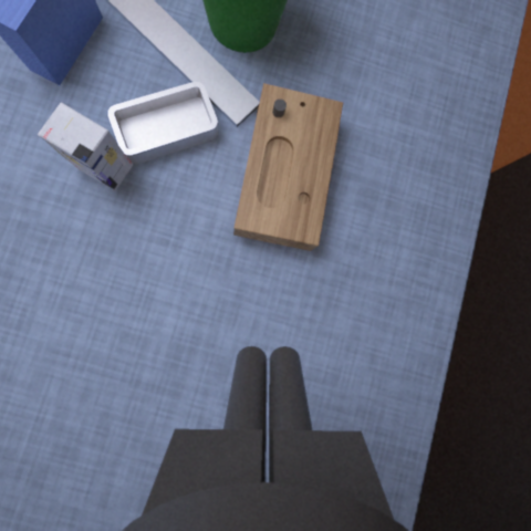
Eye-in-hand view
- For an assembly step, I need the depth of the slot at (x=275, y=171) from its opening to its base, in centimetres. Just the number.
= 0.5
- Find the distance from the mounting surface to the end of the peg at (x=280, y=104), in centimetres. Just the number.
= 1.0
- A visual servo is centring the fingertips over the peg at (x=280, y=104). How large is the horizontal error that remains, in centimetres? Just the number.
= 16.5
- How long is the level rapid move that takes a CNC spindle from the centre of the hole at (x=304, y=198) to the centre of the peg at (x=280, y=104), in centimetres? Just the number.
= 6.6
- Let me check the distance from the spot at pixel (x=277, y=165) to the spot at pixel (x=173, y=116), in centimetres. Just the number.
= 9.0
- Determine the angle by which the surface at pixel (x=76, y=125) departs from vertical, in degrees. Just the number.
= 90
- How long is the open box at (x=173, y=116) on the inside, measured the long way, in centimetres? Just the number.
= 6.5
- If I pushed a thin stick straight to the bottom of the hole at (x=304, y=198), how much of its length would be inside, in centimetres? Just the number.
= 0.4
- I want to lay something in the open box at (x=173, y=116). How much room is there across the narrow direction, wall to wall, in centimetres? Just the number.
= 3.1
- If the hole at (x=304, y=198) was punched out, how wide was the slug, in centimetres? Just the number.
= 0.9
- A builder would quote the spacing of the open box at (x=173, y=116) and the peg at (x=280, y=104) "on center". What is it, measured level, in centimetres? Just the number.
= 8.3
